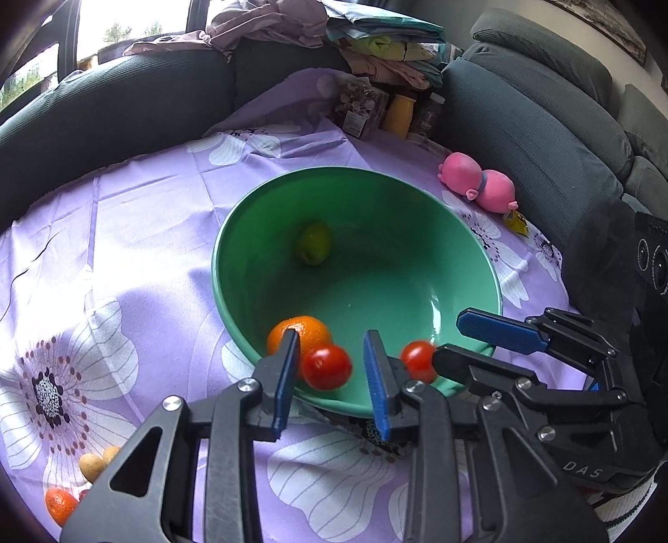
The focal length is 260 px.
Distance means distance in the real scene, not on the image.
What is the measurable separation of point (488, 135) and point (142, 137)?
77.3cm

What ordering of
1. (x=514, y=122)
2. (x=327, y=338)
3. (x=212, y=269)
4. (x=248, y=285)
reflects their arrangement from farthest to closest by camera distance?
1. (x=514, y=122)
2. (x=248, y=285)
3. (x=327, y=338)
4. (x=212, y=269)

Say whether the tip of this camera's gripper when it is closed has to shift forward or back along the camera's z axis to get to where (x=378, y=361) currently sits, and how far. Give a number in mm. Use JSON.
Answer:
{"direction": "back", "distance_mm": 38}

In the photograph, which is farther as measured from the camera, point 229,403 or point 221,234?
point 221,234

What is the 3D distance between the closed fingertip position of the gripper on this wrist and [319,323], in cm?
3.2

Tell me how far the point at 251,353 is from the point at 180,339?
75mm

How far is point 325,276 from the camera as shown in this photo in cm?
23.7

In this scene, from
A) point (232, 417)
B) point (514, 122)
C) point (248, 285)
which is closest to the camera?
point (232, 417)

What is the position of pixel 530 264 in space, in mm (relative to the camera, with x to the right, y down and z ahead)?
(363, -17, 376)

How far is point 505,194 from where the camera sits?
0.408 metres

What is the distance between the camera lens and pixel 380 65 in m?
0.479

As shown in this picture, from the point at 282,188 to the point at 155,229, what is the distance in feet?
0.521

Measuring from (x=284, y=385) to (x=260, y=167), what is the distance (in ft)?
0.996

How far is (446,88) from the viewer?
21.09 inches

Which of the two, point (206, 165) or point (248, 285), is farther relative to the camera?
point (206, 165)

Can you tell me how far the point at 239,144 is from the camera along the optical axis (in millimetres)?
338

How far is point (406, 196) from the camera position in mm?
230

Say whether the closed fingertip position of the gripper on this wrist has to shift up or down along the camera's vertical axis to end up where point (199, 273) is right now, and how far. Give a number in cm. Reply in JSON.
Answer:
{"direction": "up", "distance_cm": 3.5}

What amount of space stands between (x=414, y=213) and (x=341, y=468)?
21.8cm

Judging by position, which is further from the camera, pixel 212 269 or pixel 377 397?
pixel 212 269

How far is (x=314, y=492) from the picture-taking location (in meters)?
0.103

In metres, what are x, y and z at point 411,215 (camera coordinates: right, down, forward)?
(0.074, -0.056, 0.236)

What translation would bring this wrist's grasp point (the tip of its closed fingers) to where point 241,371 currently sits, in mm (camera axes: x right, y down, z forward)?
(-55, 23, 6)

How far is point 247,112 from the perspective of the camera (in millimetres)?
410

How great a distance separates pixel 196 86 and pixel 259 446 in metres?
0.548

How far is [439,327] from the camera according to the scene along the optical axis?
0.687 ft

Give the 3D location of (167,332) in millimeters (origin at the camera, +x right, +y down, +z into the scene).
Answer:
(-115, 40, 146)
